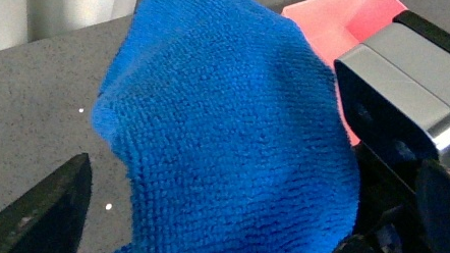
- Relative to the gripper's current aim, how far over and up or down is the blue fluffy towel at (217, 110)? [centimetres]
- 0.8 centimetres to the left / 0.6 centimetres up
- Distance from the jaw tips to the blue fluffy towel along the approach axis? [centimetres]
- 1.9 centimetres
